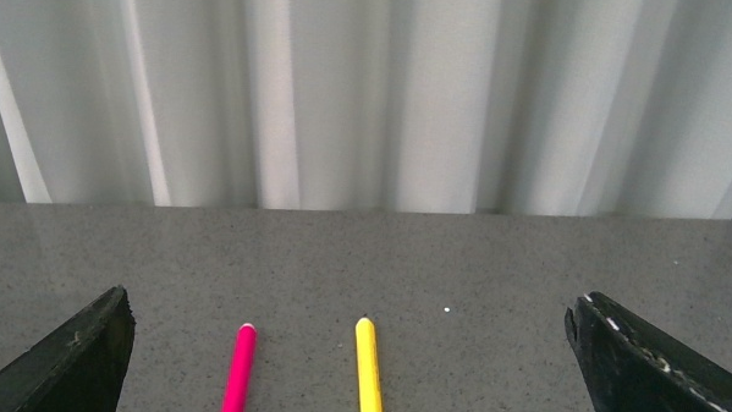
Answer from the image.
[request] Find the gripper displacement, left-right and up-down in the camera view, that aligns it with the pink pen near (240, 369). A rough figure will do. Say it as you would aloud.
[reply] Left: two inches; down: ten inches
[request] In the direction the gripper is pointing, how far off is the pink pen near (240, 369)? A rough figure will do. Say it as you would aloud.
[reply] Nine inches
